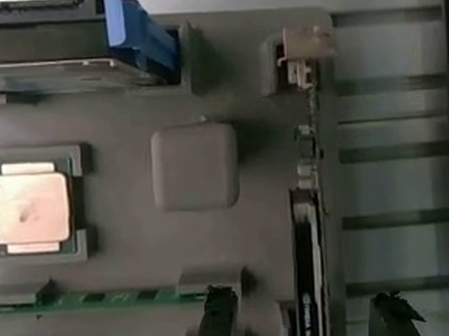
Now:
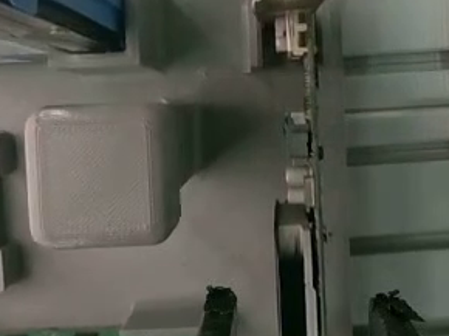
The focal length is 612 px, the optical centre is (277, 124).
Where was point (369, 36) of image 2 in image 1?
[355, 66]
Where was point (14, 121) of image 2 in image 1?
[95, 135]
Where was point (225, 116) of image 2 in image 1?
[248, 128]
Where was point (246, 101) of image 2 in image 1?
[264, 116]
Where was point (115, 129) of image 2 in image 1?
[205, 141]
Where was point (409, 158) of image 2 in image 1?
[386, 157]
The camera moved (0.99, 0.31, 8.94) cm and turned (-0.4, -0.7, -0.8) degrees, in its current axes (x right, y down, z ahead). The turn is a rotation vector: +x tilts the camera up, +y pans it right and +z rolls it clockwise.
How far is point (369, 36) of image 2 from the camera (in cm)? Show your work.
In image 1: (355, 66)
Lens distortion: small
Without the rotation = (355, 66) rotated by (0.4, 0.7, 0.8) degrees = (364, 63)
Shift in y = 63 - 36 = 27 px
Pixels from centre = 63 - 124 = -61 px
Depth = (focal length × move down - pixels from centre × move ahead) / shift = (612 × 0.31 - (-61) × 8.94) / 27 = (189.72 - (-545.34)) / 27 = 735.06 / 27 = 27.2 cm
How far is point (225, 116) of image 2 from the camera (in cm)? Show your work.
In image 1: (248, 128)
Lens distortion: small
Without the rotation = (248, 128) rotated by (0.4, 0.7, 0.8) degrees = (255, 123)
Shift in x = 255 - 225 = 30 px
Pixels from centre = 255 - 277 = -22 px
Depth = (focal length × move right - pixels from centre × move ahead) / shift = (612 × 0.99 - (-22) × 8.94) / 30 = (605.88 - (-196.68)) / 30 = 802.56 / 30 = 26.8 cm
